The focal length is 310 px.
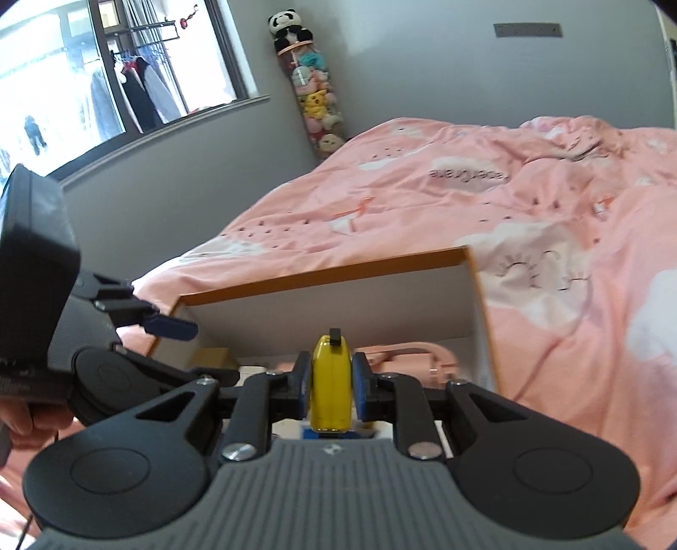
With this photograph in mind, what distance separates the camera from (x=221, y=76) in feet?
5.632

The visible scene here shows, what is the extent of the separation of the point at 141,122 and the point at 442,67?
79.75 inches

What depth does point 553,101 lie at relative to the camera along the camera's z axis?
4.239 feet

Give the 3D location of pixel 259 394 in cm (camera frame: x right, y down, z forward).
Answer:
(-2.0, 3.0, 8.3)

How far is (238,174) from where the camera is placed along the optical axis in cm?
171.6

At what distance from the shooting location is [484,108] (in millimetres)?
1579

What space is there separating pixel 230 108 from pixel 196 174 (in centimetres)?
48.9

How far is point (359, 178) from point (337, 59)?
1735mm

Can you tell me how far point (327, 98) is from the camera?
1.922 m

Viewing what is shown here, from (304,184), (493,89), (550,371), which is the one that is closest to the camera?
(550,371)

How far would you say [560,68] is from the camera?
1.138 m

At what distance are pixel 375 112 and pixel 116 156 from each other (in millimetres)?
1666

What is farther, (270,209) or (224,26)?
(224,26)

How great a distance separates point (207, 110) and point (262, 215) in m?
1.265

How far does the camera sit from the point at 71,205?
3.190 feet

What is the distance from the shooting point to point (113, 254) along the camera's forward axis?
1.163m

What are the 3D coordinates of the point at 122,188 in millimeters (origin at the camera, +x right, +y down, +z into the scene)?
(-959, -440, 1166)

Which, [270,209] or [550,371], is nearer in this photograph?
[550,371]

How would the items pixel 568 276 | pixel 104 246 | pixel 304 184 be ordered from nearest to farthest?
pixel 568 276, pixel 304 184, pixel 104 246

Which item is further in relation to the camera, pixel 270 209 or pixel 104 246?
pixel 104 246

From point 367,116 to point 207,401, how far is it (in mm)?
2316

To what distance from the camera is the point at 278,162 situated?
1956 mm

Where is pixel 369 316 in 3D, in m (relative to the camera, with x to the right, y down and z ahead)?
(0.035, 0.030, 0.300)
